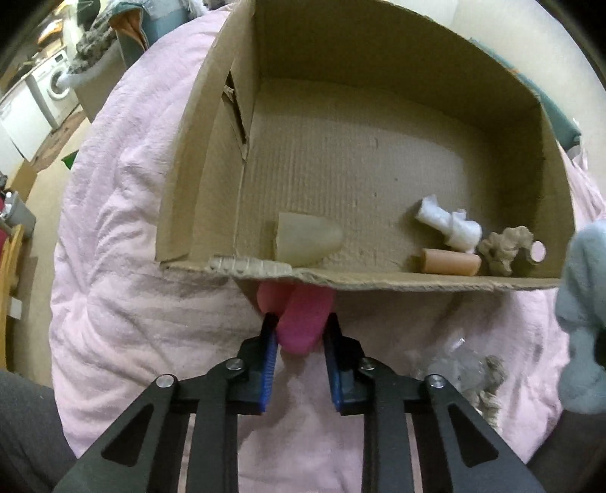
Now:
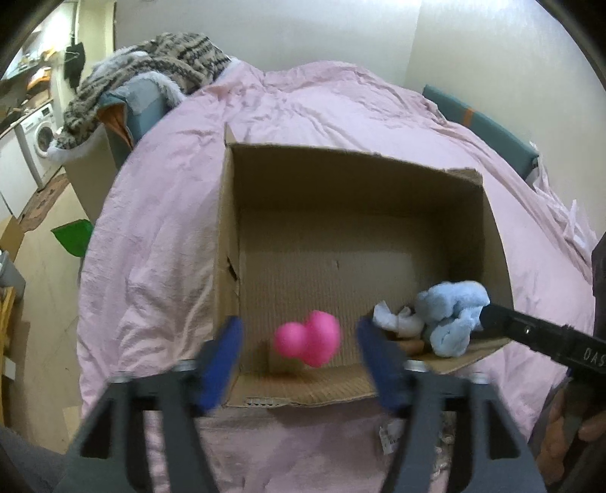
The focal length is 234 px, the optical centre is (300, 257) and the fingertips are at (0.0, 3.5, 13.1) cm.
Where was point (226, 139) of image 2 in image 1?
out of view
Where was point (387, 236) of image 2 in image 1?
[435, 132]
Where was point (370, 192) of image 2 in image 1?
[422, 71]
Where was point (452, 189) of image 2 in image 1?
[511, 95]
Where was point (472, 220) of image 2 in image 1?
[530, 139]
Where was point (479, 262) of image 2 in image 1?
[537, 183]
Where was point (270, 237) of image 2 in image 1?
[295, 103]
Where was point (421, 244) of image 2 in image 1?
[474, 154]
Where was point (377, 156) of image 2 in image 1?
[434, 23]
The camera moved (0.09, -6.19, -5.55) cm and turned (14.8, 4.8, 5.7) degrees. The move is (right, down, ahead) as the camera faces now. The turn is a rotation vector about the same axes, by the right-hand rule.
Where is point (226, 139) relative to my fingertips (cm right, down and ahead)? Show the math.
Match in image 1: out of view, so can't triangulate
Depth by eye ≈ 16.3 cm
Right of the camera ≈ -5.9 cm
Down from the camera ≈ -9.4 cm
Offset = (right, down, depth) − fingertips = (-5.9, -9.4, 16.3) − (0.0, 3.5, 13.1) = (-5.9, -12.9, 3.2) cm
Is that point where the fingertips would close? no
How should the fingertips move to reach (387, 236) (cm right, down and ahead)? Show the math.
Match in image 1: (435, 132)
Lens distortion: too large to triangulate
Depth by eye ≈ 27.7 cm
Right of the camera ≈ 10.9 cm
Down from the camera ≈ -2.6 cm
Offset = (right, down, depth) − fingertips = (10.9, -2.6, 27.7) − (0.0, 3.5, 13.1) = (10.9, -6.1, 14.6) cm
Is that point where the fingertips would close? no
